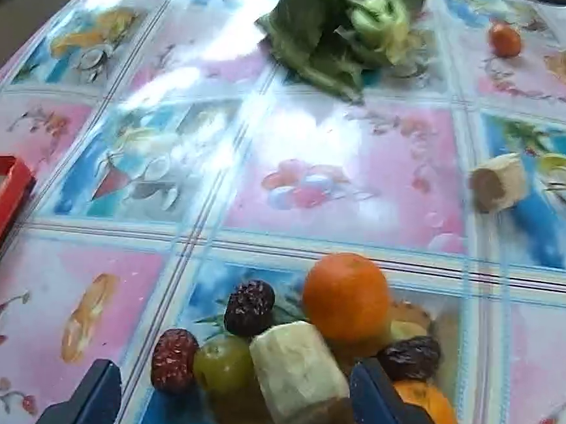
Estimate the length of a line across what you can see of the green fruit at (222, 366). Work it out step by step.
Physical span: about 2.3 cm
Endpoints: (216, 336), (229, 393)
Span in the image = sqrt((229 - 216)^2 + (393 - 336)^2) = 58 px
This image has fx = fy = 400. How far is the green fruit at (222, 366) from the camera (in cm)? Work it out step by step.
Distance from the camera = focal length * physical span / span in the image = 400 * 2.3 / 58 = 15.9 cm
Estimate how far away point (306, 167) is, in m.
0.225
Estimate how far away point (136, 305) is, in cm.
19.9
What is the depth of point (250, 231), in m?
0.208
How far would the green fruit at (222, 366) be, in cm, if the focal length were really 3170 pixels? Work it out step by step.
Distance from the camera = focal length * physical span / span in the image = 3170 * 2.3 / 58 = 125.7 cm
